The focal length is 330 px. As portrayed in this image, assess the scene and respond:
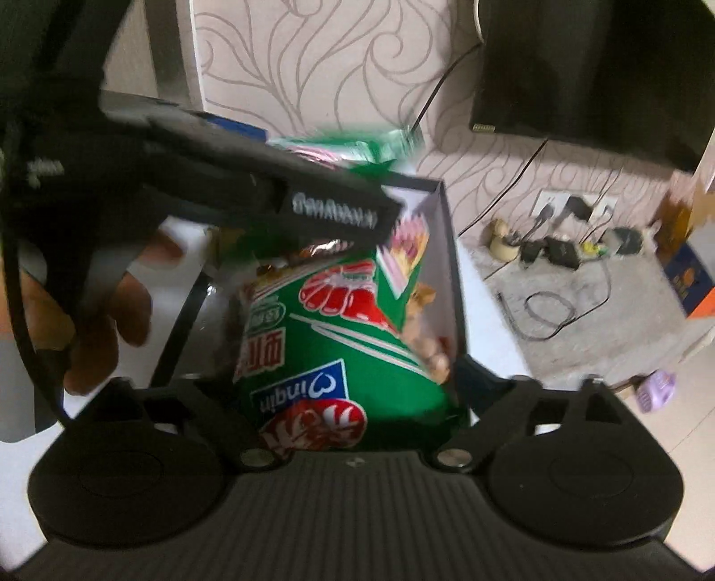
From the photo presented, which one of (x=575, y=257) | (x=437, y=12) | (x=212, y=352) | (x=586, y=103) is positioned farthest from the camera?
(x=575, y=257)

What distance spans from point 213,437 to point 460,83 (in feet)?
2.094

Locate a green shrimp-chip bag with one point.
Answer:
(343, 339)

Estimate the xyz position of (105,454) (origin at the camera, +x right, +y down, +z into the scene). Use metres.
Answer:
(-0.049, 0.034, 0.045)

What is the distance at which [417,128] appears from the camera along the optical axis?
574 mm

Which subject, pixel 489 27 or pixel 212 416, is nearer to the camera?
pixel 212 416

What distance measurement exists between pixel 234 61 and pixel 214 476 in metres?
0.569

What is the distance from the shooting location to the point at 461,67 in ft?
1.602

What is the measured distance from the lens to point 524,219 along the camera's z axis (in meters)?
0.792

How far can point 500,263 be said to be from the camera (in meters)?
0.808

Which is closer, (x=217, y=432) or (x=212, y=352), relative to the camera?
(x=217, y=432)

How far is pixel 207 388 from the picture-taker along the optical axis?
88mm

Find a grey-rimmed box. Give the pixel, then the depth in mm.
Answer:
(451,250), 248 mm

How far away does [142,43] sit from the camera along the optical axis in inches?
12.57

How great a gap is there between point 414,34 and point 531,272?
63.9 cm

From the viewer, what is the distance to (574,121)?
0.499m

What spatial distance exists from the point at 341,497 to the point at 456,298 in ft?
0.613

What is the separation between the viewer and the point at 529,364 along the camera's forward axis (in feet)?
2.049

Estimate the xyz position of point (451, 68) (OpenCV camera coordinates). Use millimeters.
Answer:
(154, -343, 446)
